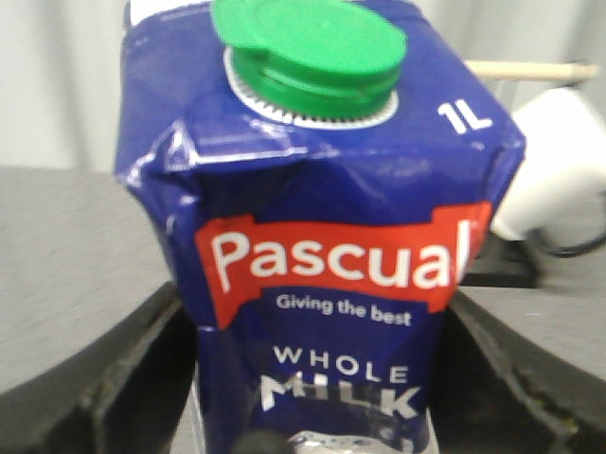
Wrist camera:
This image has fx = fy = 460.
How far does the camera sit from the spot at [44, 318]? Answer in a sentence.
Along the camera's viewing axis, the spot at [44, 318] is 36.2 cm out.
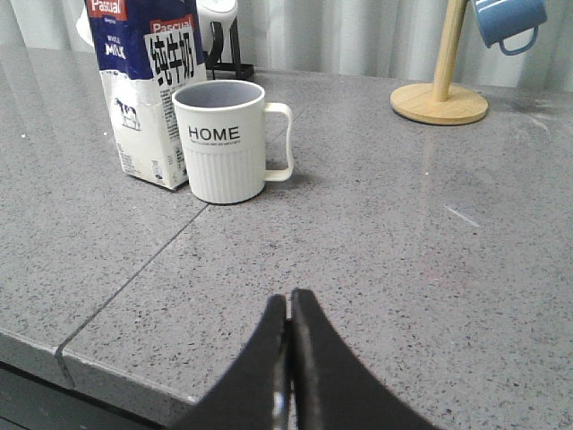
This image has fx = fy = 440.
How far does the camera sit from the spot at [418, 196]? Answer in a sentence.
Along the camera's viewing axis, the spot at [418, 196] is 42.7 cm out.
